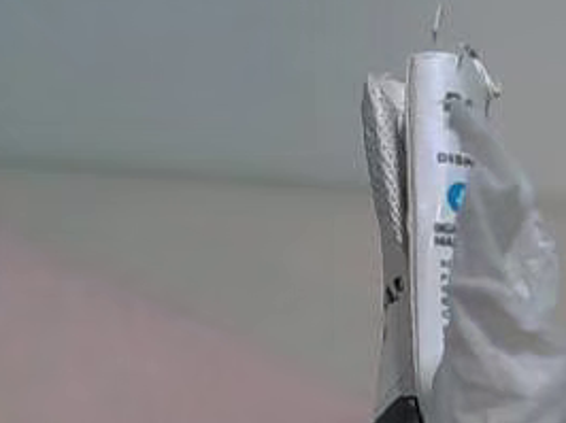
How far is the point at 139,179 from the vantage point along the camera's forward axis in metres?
0.977

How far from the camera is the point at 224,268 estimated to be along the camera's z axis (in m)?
0.813

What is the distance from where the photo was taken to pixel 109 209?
0.916m

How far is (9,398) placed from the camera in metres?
0.472

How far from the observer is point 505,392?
75mm

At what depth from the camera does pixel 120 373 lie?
50.5cm

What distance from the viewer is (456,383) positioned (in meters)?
0.079

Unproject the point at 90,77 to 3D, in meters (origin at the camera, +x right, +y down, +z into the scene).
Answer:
(-0.198, -0.137, 0.943)

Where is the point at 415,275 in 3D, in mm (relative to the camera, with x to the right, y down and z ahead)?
(18, 9, 114)

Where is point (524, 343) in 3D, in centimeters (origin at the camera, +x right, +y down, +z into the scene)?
(2.2, 1.2, 7.7)

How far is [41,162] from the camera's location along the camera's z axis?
100.7 cm

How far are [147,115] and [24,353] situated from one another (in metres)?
0.481

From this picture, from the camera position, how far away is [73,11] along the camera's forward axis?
91.8cm
